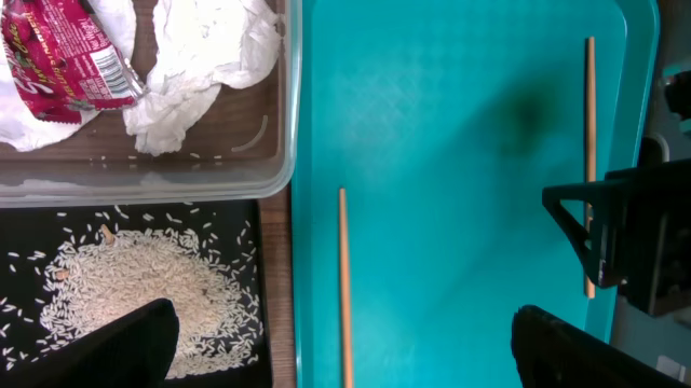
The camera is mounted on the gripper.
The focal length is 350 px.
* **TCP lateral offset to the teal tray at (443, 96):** Right 3.1 inches
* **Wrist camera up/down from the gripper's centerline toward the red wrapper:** Up
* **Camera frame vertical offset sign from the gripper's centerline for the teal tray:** Up
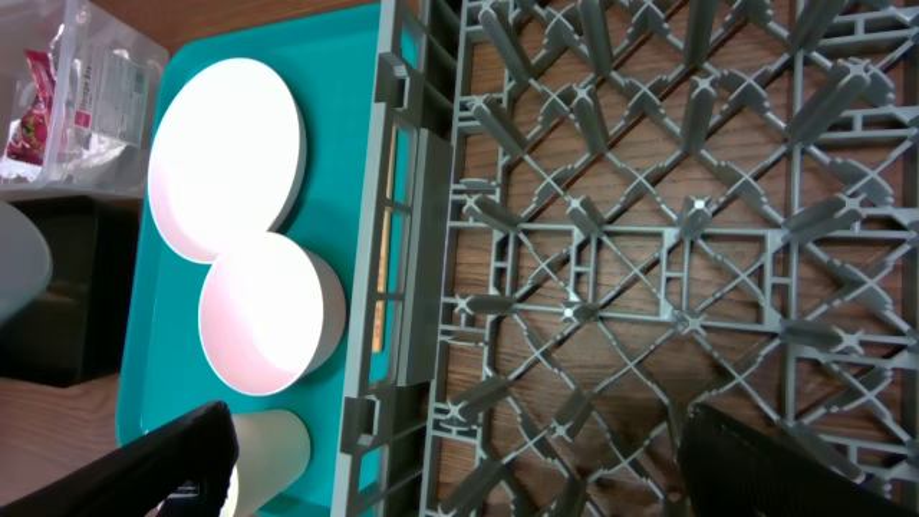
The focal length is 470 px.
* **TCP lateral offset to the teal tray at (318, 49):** Left 4.8 inches
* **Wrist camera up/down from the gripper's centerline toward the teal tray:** Up
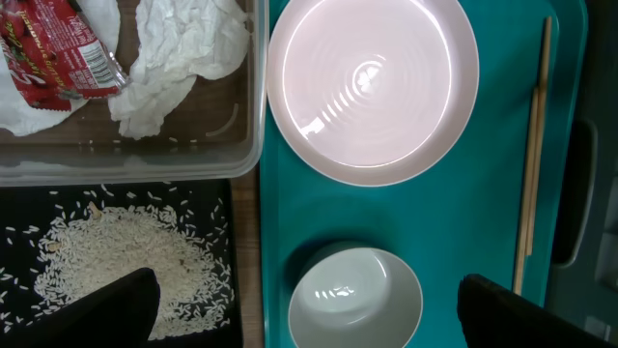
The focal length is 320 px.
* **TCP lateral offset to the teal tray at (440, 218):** Right 5.3 inches
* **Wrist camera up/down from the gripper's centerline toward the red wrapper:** Up
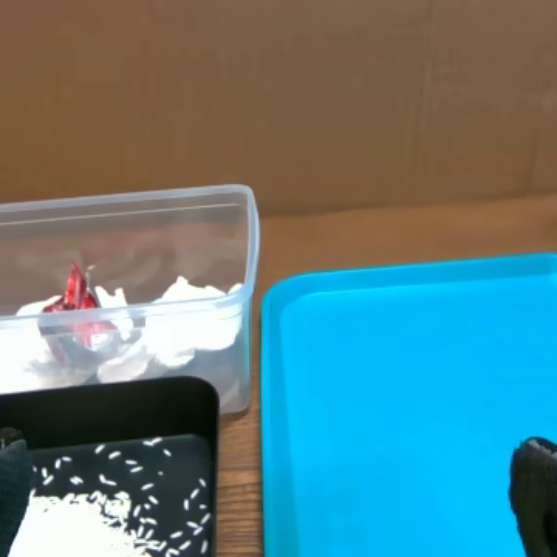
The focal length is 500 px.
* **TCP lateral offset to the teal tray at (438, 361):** Right 4.7 inches
